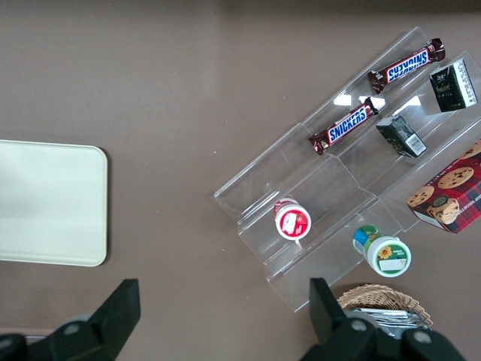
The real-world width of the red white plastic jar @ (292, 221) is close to 4.6 cm.
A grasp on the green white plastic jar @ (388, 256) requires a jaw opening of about 4.6 cm.
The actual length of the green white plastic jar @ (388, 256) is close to 8.1 cm.
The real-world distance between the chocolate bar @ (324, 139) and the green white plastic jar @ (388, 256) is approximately 22.5 cm.
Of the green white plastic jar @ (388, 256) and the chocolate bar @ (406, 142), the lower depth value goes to the green white plastic jar.
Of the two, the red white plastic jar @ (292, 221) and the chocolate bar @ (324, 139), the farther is the chocolate bar.
